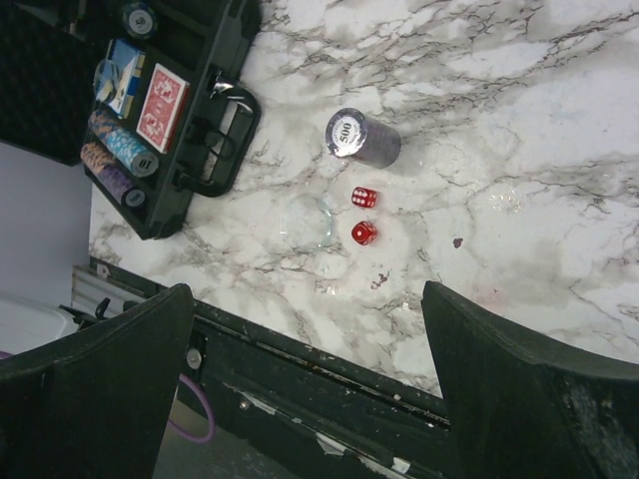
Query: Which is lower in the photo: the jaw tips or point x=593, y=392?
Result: Point x=593, y=392 is lower in the photo.
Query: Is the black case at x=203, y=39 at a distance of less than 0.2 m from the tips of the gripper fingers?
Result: nope
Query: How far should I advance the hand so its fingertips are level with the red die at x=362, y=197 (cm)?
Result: The red die at x=362, y=197 is 18.8 cm ahead.
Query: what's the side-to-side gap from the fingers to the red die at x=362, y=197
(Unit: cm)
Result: 4.5 cm to the right, more or less.
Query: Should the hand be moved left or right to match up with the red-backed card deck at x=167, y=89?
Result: I'm going with left.
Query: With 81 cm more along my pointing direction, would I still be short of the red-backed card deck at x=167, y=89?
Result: nope
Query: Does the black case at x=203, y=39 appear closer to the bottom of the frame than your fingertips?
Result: Nope.
